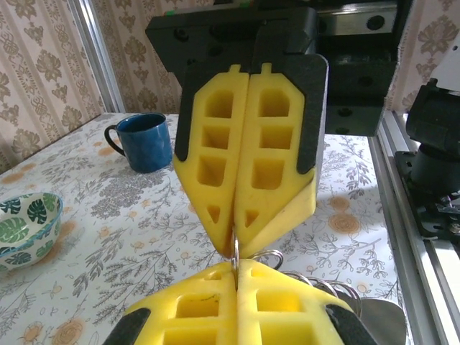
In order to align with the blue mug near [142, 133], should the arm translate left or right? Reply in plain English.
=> Left!
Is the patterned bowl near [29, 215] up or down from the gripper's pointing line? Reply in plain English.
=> It's down in the gripper's frame.
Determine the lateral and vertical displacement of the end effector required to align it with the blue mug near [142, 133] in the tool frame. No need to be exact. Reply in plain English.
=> The gripper should go 15 centimeters to the left and 7 centimeters down.
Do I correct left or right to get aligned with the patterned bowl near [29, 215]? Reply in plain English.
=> That's left.
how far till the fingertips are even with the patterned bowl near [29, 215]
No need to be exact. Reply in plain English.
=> Roughly 26 centimeters ahead of the tips.
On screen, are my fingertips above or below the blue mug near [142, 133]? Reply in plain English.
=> In the image, the fingertips are below the blue mug near [142, 133].
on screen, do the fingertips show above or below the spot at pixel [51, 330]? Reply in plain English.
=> The fingertips appear above the spot at pixel [51, 330] in the 2D image.
